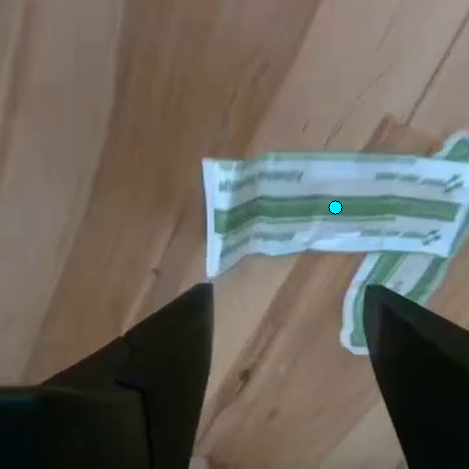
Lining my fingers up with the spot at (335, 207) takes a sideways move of 15 mm to the right.
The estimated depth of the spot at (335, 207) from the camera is 132 mm.
